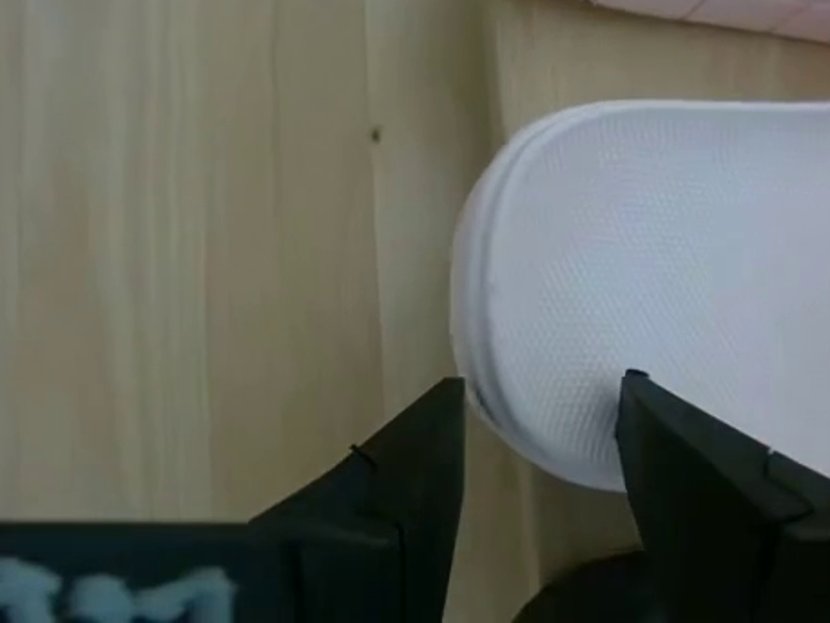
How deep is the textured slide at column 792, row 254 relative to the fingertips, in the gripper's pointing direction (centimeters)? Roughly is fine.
2

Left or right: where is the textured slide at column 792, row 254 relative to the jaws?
right

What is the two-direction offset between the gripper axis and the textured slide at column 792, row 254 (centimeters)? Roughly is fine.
right: 5, up: 2

